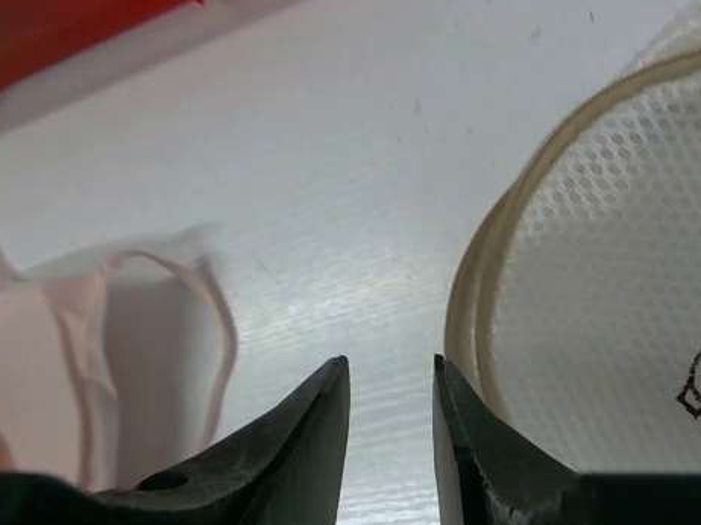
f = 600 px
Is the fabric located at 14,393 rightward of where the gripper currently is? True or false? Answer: False.
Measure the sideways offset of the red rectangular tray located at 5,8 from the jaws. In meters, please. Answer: Left: 0.155 m.
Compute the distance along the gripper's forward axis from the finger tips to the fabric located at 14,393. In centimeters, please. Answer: 4.7 cm.
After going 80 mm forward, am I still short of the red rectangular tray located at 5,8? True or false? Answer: True.
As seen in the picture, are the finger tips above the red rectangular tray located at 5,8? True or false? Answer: False.
